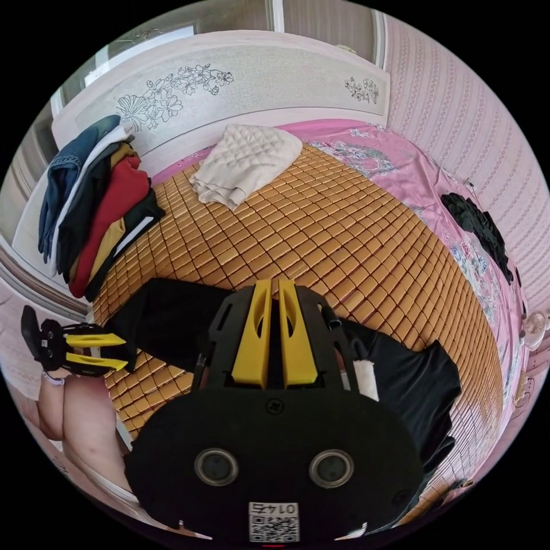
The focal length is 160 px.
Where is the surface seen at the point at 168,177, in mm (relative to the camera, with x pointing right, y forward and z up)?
(-428, 475, 410)

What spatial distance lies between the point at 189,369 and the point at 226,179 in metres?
0.44

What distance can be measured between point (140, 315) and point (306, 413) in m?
0.36

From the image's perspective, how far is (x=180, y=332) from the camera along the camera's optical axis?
0.25 meters

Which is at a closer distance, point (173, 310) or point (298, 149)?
point (173, 310)

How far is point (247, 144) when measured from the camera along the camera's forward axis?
0.38 m

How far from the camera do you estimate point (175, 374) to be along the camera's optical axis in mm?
223

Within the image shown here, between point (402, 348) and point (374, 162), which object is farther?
point (374, 162)

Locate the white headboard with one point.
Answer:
(257, 75)

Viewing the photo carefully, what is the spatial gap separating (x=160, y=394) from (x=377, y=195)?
0.72 metres

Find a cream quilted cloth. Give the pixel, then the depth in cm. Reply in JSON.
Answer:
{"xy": [246, 160], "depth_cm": 37.0}

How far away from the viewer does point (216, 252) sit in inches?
12.60

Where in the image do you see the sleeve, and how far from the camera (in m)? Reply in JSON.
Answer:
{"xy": [167, 321], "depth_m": 0.255}

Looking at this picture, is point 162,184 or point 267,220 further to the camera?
point 162,184

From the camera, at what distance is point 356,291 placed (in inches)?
10.74

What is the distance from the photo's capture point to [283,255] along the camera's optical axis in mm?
310

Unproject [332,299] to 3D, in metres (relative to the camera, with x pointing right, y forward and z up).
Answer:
(0.100, 0.269, -0.034)

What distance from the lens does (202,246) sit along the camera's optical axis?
32.8 centimetres

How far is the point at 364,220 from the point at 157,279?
497 millimetres

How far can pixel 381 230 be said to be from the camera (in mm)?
331

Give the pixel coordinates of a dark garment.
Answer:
[478,229]
